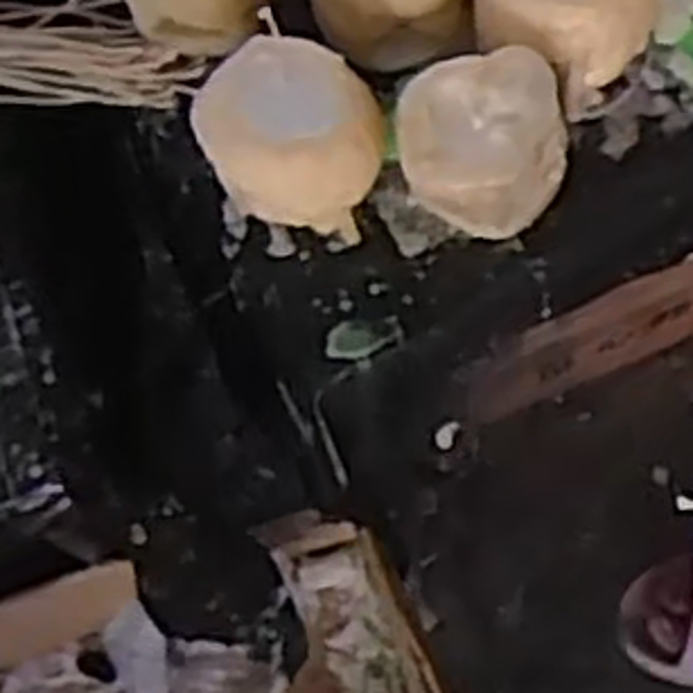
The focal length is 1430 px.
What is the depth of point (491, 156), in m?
0.594
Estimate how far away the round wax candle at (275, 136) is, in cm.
62.9
